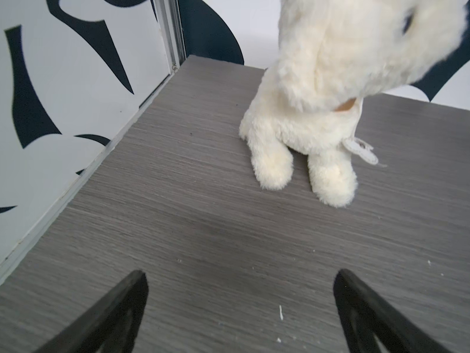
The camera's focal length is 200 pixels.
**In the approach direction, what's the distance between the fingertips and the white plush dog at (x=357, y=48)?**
2.1 in

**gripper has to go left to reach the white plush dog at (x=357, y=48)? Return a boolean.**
false

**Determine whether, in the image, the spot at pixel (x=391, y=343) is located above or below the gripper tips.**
below

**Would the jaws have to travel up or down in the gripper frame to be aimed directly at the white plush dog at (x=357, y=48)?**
up

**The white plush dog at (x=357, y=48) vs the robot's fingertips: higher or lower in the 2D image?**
higher

